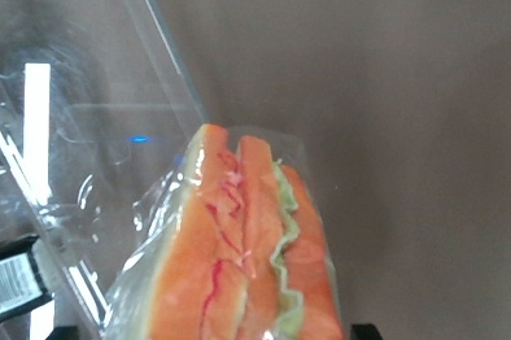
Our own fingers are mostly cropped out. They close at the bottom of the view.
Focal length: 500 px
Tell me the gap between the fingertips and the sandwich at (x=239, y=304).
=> The fingertips are 2.0 inches from the sandwich at (x=239, y=304).
